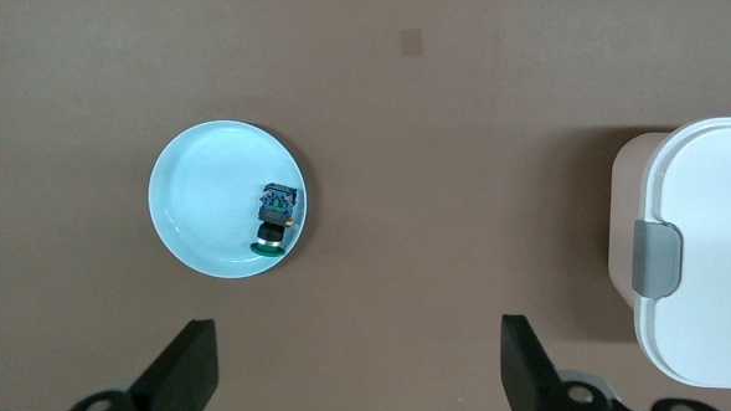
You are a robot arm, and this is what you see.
How far forward, along the gripper's axis, is the blue-green block @ (274, 216) from the tips of the jaws, in millimeters? No need to be exact. Answer: 371 millimetres
Gripper needs to go left or right to reach the blue-green block @ (274, 216)? Answer: Left
